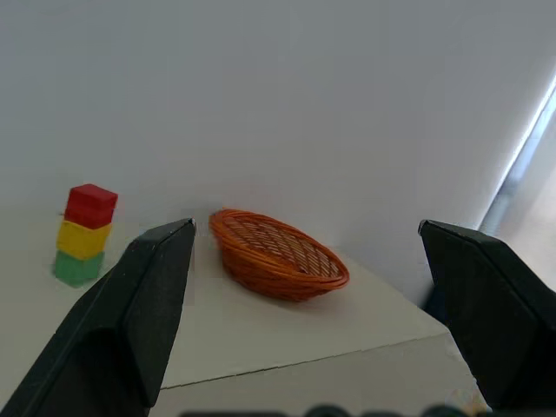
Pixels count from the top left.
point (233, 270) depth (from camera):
22 inches
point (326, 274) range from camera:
27 inches
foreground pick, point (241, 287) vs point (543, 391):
point (543, 391)
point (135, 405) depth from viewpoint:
3 inches
